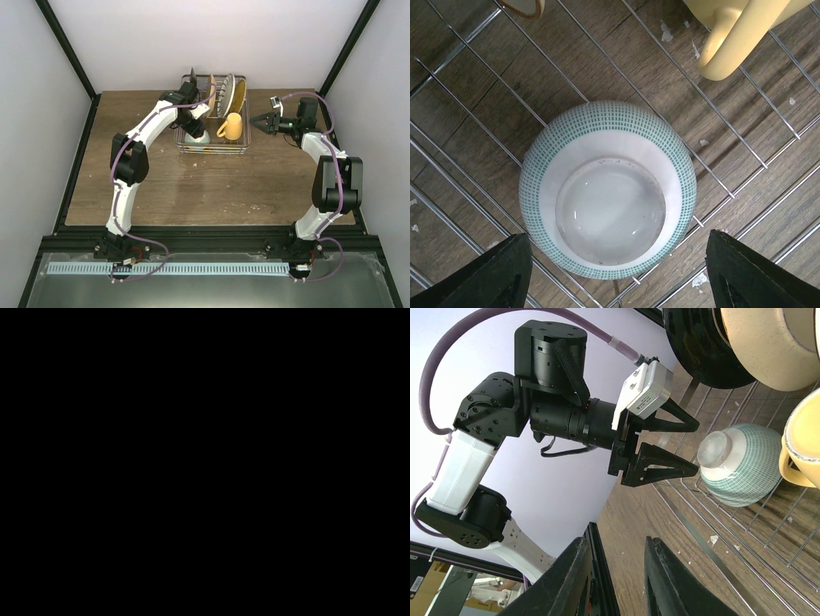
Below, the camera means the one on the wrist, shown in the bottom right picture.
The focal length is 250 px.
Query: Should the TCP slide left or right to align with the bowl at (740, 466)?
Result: right
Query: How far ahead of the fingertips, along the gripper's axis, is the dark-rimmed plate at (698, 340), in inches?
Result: 10.1 in
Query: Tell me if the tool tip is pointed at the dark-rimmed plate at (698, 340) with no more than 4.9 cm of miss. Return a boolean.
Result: false
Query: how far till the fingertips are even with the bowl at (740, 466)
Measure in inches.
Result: 7.2 in
